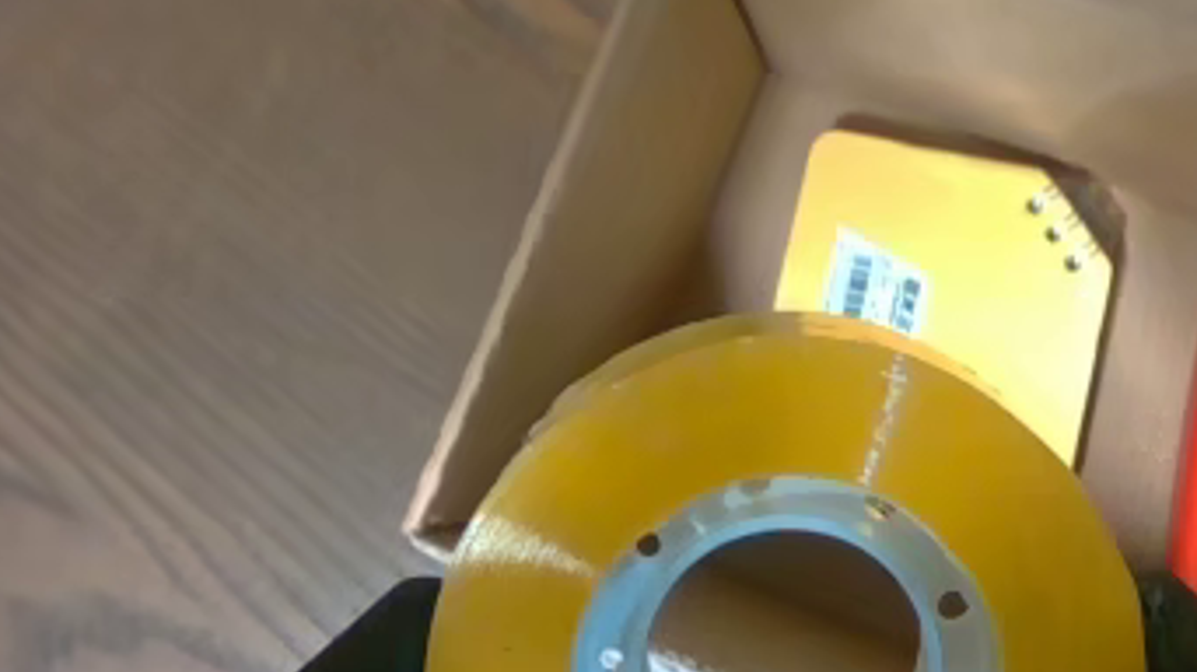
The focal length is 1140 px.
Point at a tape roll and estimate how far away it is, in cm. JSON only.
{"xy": [768, 425], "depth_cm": 8.0}
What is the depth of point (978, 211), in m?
0.283
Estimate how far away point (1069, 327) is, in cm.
27.6
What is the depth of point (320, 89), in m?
0.336
